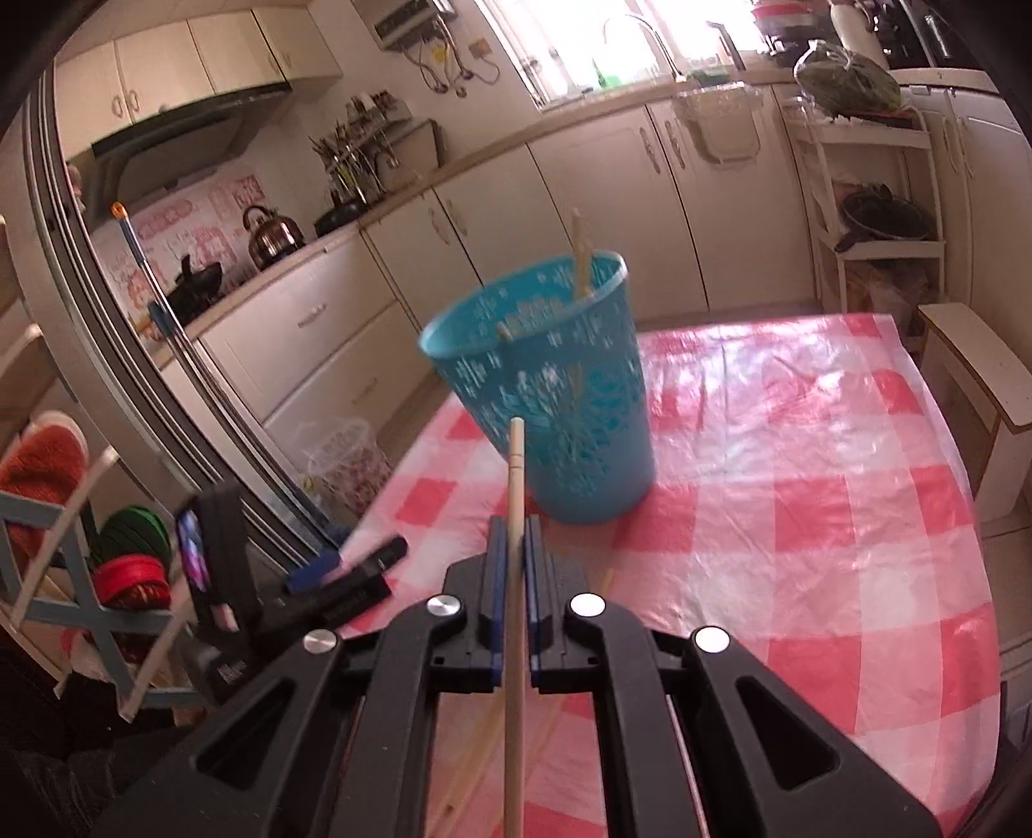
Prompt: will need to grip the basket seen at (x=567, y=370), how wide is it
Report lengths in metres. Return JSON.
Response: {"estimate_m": 0.107}

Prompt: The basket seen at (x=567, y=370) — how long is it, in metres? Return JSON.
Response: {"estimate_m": 0.186}

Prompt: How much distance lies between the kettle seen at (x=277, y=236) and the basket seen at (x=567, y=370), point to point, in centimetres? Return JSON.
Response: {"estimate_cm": 159.1}

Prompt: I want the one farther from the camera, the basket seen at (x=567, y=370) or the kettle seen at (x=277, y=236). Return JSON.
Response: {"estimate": "kettle"}

